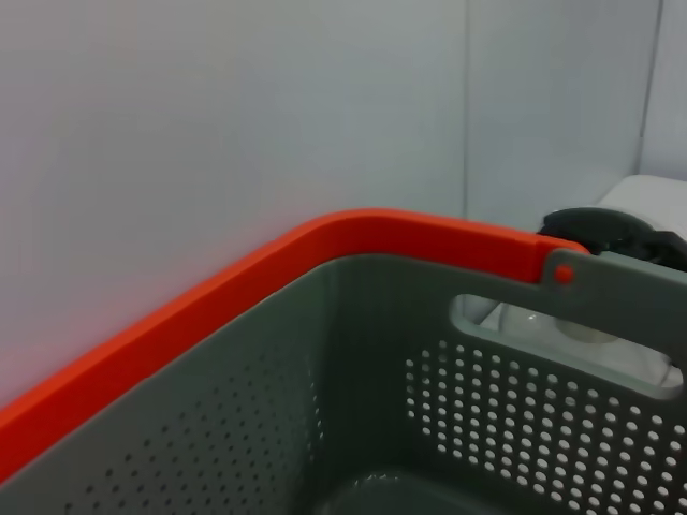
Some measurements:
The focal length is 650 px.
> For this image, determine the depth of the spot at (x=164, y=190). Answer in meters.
Depth: 0.281 m.
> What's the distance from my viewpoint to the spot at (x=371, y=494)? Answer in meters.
About 0.424 m from the camera.
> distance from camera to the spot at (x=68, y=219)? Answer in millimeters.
251 mm or so.
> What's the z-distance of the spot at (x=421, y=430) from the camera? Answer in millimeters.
It's roughly 405 mm from the lens.
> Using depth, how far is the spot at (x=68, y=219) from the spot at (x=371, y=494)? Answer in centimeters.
About 27.0 cm apart.
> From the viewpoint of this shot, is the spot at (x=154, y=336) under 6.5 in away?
no
